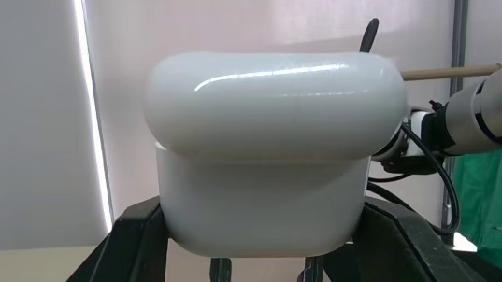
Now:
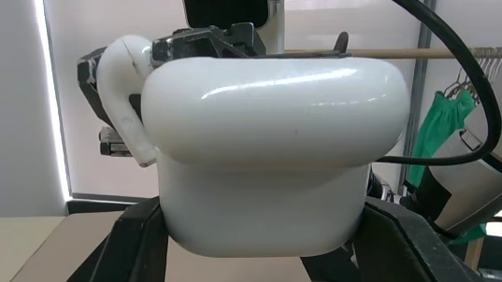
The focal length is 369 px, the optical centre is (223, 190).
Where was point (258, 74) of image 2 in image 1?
moved
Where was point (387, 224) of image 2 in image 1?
on the gripper
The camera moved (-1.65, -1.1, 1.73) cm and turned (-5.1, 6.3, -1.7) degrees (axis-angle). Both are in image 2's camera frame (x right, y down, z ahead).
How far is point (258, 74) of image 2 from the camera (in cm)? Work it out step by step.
Same point in image 1: it moved, so can't triangulate
Depth ≈ 6.9 cm
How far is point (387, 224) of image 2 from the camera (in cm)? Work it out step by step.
Same point in image 1: it moves with the camera, so can't triangulate
Depth ≈ 8.0 cm
